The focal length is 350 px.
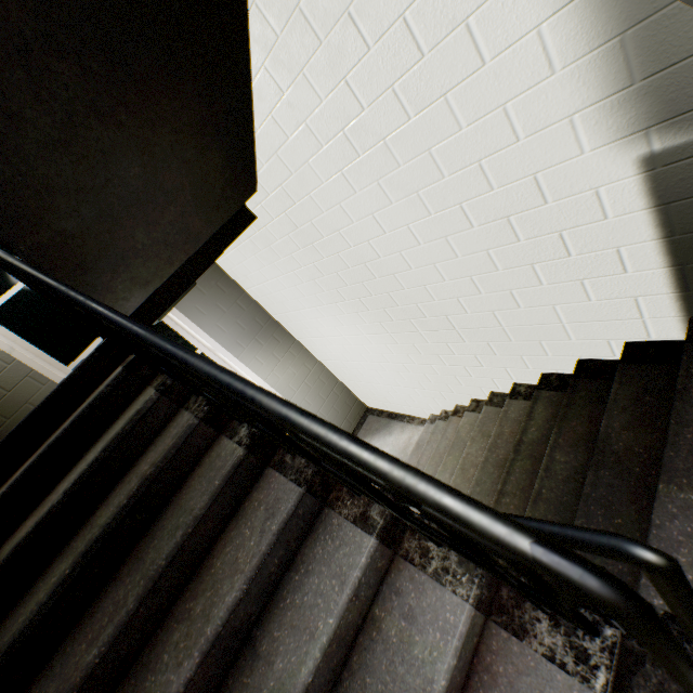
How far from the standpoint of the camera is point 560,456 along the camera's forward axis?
203cm

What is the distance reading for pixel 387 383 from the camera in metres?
4.61

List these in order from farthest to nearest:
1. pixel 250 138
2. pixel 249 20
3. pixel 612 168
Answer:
pixel 250 138
pixel 249 20
pixel 612 168

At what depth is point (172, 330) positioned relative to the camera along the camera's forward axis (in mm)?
4312

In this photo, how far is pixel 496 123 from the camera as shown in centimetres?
151

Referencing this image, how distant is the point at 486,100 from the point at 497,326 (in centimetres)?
150

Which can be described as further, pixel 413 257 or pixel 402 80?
pixel 413 257

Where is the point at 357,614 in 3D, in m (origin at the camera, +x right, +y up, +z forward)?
(0.04, -0.94, 1.22)

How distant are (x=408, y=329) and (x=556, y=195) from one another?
176 centimetres

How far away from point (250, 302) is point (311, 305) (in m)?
1.18

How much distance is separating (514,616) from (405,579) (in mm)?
355

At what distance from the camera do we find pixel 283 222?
2.96m

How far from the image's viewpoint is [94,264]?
5.84 ft

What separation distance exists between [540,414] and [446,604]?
5.79 feet

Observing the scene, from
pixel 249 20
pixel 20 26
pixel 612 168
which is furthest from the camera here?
pixel 249 20

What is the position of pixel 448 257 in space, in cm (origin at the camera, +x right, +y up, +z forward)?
(67, 59, 227)

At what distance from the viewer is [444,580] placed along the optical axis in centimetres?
115

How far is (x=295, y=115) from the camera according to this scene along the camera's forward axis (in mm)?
2035

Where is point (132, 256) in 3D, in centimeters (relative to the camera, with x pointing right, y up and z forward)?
(-122, 52, 198)

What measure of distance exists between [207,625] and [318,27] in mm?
2498

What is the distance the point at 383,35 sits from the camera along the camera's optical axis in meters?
1.48

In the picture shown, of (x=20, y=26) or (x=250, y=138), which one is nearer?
(x=20, y=26)

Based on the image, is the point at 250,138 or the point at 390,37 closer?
the point at 390,37
